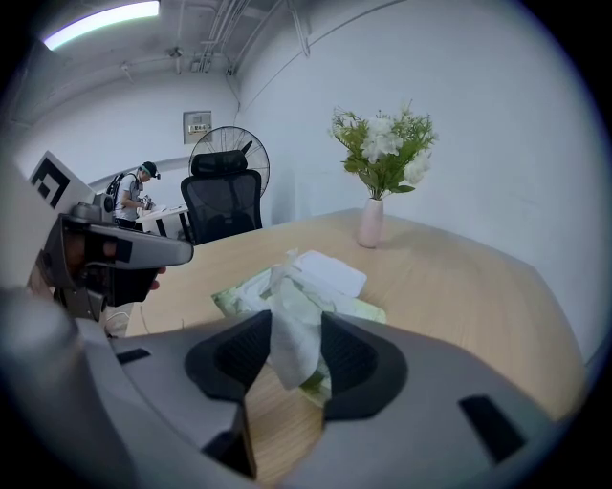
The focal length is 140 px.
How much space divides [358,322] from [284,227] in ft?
1.481

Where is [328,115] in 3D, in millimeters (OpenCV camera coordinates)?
(195, -867, 769)

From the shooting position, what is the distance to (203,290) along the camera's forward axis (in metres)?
0.223

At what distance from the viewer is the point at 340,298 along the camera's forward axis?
0.424 feet

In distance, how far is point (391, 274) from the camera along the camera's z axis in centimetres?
25.3

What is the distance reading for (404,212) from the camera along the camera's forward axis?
0.628 metres

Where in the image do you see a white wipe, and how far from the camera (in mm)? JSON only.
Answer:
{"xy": [289, 320], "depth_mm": 103}

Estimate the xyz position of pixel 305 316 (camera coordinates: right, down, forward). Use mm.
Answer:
(5, 60, 110)

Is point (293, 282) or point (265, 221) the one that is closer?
point (293, 282)

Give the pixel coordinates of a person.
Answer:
[128, 195]

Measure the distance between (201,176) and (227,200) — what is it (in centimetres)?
22.6

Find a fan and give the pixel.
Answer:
(246, 150)

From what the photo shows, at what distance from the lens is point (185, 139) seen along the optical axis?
1577mm

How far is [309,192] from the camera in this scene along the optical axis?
1.160m

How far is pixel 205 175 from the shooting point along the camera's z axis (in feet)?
2.492

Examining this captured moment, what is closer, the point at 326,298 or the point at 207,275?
the point at 326,298

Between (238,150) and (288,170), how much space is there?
22.17 inches

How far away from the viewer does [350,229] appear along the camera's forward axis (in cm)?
48.1

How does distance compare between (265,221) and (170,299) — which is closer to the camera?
(170,299)

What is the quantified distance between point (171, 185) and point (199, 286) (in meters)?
2.630
